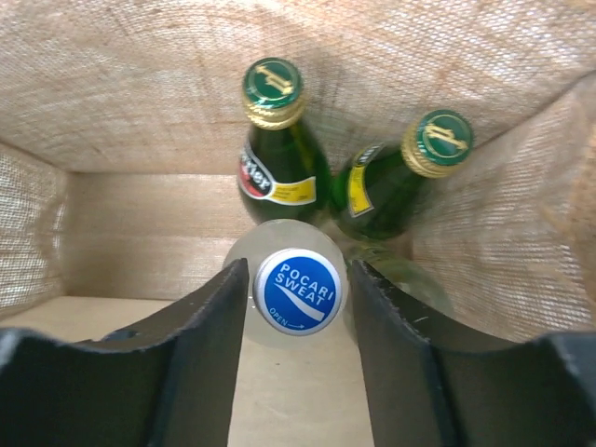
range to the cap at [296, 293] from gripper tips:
2.6 centimetres
